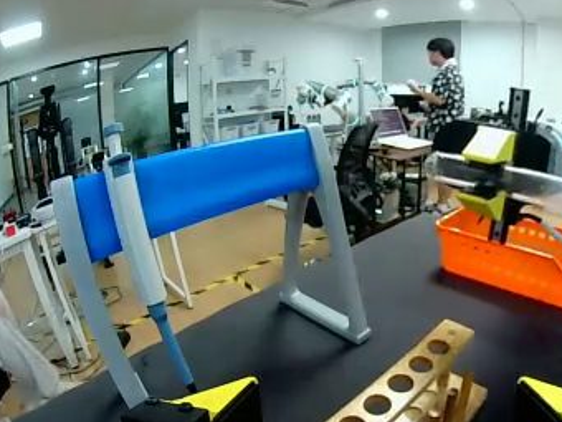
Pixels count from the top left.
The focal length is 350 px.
### Which of the surface at column 240, row 278 or the surface at column 228, row 15 is the shorter distance from the camera?
the surface at column 240, row 278

### What distance separates the surface at column 177, row 50 from the camera (centimeters)? No need to be exact. Spell it out.
five hundred twenty-three centimetres

### From the surface at column 300, row 340, how far is the surface at column 197, row 76 (centimeters)? No need to be exact. Spell it out.
four hundred seventy-eight centimetres

### How far into the scene is the surface at column 300, row 340, counting from the camera (centimeters)? No need to be exact. Spell it out.
forty-five centimetres

### Where along the depth axis is the surface at column 480, row 254, counting from the camera (centimeters)? No need to be exact. Spell it out.
fifty centimetres

### For this image, is the surface at column 197, row 76 less than 200 centimetres away from the camera?
no

### At what distance from the camera does the surface at column 387, row 240 appear (centimeters)? No need to be exact. Spell it out.
seventy-two centimetres

